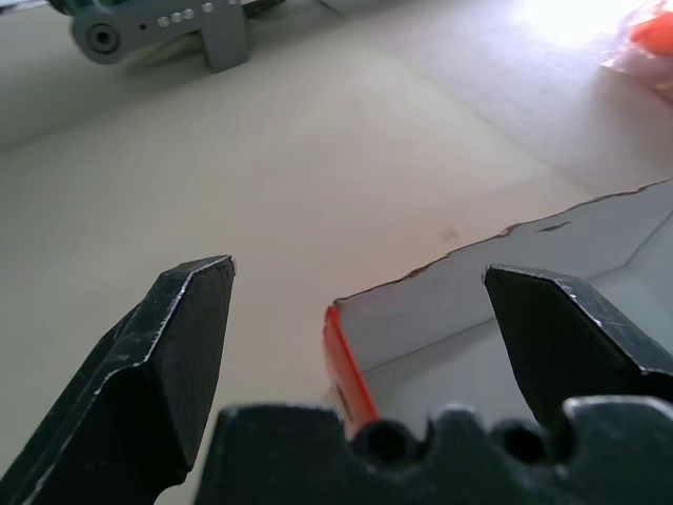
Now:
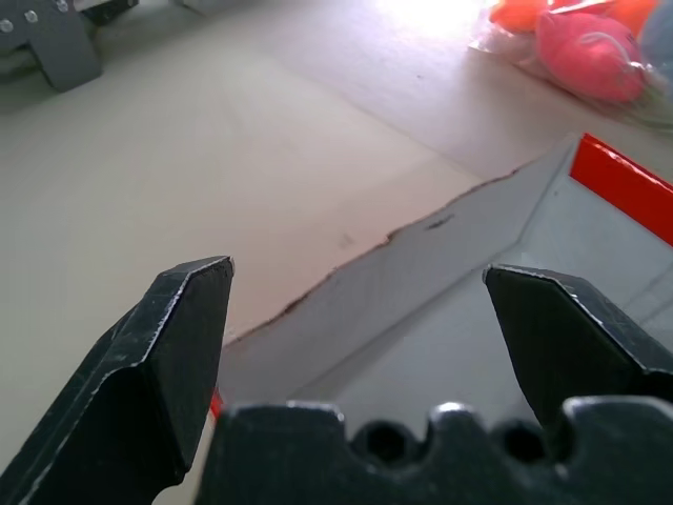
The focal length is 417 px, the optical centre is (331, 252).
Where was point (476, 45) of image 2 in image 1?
[610, 65]
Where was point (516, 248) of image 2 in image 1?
[623, 271]
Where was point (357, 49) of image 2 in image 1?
[483, 59]
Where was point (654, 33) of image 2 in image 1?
out of view
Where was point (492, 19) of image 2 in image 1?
[634, 38]
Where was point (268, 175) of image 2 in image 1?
[386, 165]
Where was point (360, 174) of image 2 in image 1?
[472, 176]
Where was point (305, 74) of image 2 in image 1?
[430, 77]
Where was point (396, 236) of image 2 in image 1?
[515, 230]
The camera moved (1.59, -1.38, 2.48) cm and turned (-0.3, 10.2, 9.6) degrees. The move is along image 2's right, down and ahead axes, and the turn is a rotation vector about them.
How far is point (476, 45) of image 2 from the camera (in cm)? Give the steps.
Same point in image 1: (610, 65)
Lens distortion: small
Without the rotation = (610, 65) rotated by (0.3, -10.2, -9.6) degrees = (483, 45)
Shift in x = 483 - 476 = 7 px, too small to triangulate
Depth ~ 35.9 cm
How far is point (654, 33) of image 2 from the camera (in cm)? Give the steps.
Same point in image 1: out of view, so can't triangulate
Depth ~ 25.7 cm
